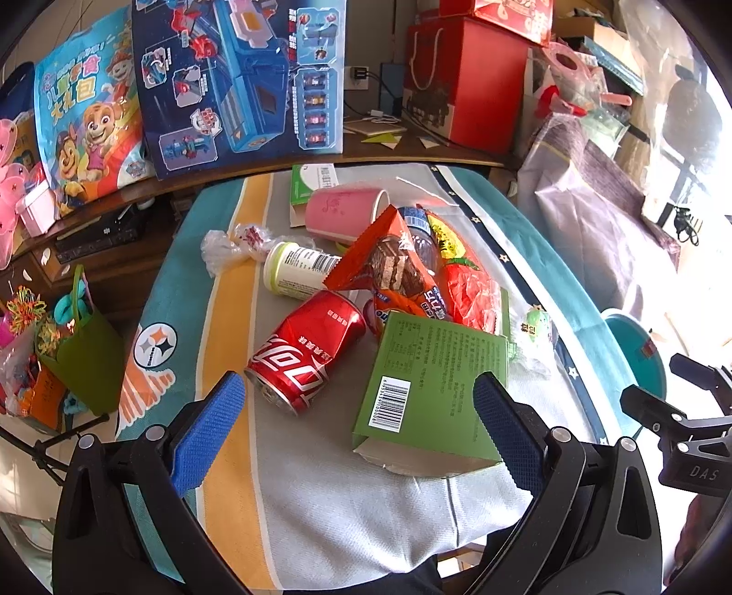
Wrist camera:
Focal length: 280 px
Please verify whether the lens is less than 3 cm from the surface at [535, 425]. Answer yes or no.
No.
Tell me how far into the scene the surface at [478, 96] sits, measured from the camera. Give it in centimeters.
Depth: 48.7 cm.
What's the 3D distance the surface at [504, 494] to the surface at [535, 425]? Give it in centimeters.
About 15.9 cm.
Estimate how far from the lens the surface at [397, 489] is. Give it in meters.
It's roughly 0.170 m from the lens.
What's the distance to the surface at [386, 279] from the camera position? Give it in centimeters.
Around 20.1 cm.
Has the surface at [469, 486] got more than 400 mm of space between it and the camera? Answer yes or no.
No.
